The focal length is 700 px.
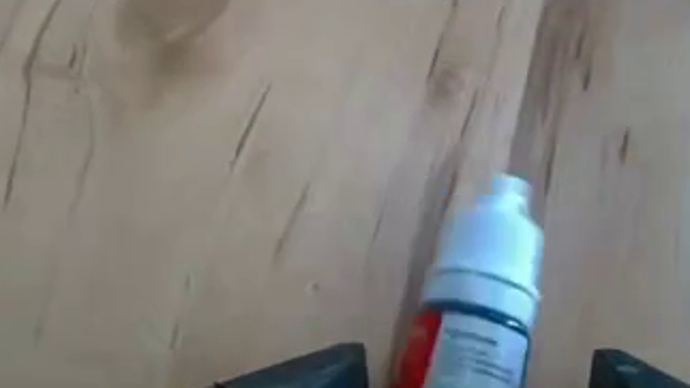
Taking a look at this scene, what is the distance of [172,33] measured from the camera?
116 millimetres

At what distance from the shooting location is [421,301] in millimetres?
106

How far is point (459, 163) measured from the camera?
115mm

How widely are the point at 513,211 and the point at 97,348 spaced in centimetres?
6.4

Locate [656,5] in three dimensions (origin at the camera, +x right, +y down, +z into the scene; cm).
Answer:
(6.0, -3.6, 13.1)

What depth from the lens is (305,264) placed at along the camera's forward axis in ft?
0.349

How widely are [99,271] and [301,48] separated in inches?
1.87

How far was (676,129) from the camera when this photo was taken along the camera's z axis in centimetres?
12.3

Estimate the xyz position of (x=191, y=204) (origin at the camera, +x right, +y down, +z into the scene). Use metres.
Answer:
(-0.023, 0.002, 0.107)

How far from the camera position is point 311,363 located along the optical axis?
0.293 feet

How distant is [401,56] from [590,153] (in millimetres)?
37

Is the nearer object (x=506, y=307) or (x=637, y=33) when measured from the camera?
(x=506, y=307)

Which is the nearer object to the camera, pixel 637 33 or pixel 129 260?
pixel 129 260

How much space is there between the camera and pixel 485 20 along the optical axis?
125 millimetres

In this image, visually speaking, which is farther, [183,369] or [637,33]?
[637,33]

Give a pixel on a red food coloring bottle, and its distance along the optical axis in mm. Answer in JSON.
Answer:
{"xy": [468, 361], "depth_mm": 93}

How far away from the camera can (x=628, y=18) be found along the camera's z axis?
0.424ft
